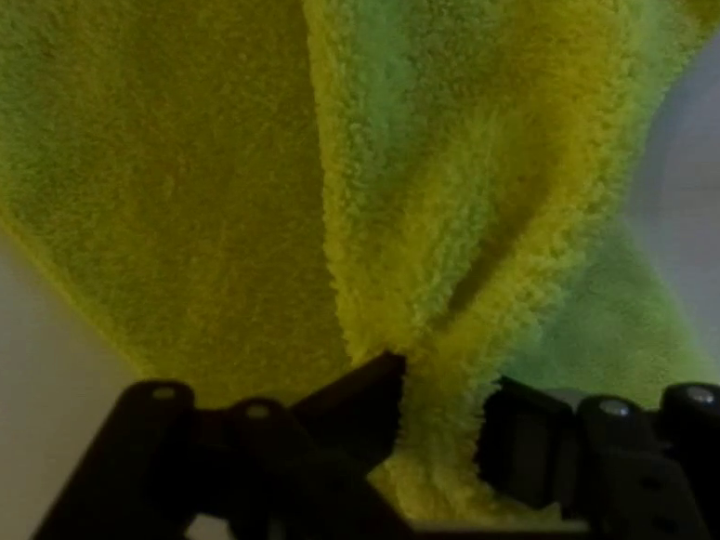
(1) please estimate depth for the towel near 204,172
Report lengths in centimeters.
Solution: ~18.8 cm.
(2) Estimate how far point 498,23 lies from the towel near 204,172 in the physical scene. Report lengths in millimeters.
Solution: ~85 mm.
